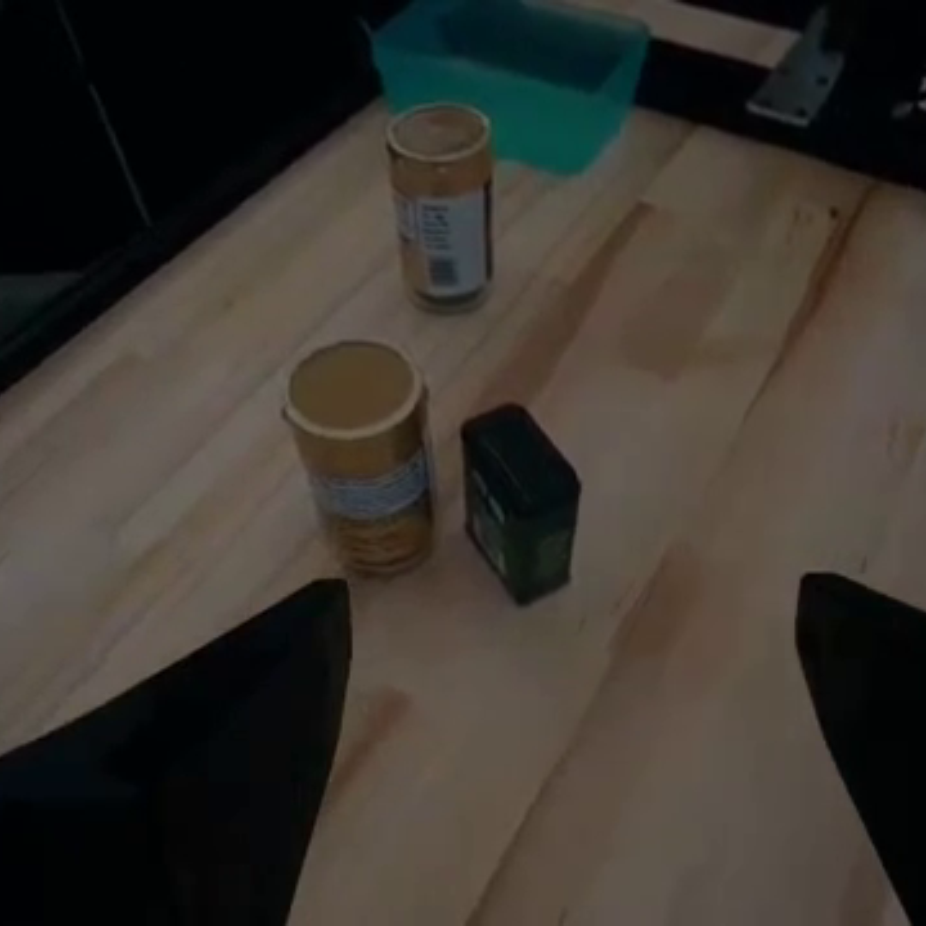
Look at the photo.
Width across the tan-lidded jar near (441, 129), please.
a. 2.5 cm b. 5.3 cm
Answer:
b. 5.3 cm
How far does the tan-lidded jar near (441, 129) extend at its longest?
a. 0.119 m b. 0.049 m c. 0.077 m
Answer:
a. 0.119 m
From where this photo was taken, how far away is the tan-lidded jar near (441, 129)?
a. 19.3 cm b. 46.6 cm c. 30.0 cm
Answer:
b. 46.6 cm
